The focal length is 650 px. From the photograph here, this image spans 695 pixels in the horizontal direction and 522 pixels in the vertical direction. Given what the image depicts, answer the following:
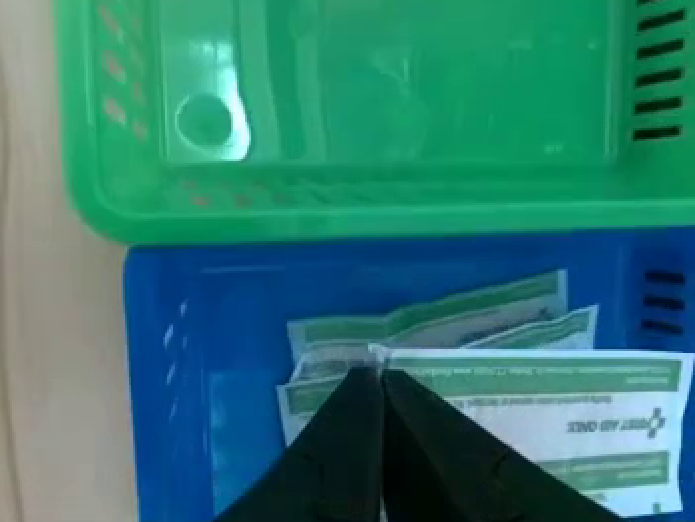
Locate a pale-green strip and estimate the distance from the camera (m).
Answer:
[447,311], 0.171 m

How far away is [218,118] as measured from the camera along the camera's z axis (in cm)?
15.1

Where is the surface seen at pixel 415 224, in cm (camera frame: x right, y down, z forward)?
(1.1, -0.6, 10.7)

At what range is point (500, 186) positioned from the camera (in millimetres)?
169

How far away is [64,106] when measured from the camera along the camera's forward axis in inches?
3.54

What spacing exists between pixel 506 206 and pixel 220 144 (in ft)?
0.236

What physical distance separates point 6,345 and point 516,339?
0.414 feet

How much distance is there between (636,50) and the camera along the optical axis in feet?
0.574

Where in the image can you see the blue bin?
[160,381]

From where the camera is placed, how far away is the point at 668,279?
0.178 m

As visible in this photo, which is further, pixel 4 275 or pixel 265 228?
pixel 4 275

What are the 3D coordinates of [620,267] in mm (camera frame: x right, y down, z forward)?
(78, 2, 188)

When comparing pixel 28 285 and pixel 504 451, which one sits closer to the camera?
pixel 504 451

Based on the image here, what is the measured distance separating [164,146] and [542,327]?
109mm

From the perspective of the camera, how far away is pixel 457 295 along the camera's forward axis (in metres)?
0.173

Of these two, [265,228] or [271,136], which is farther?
[271,136]

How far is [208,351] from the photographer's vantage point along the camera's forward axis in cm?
15.5

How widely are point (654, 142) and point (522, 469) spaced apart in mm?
128

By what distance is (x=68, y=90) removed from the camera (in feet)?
0.294
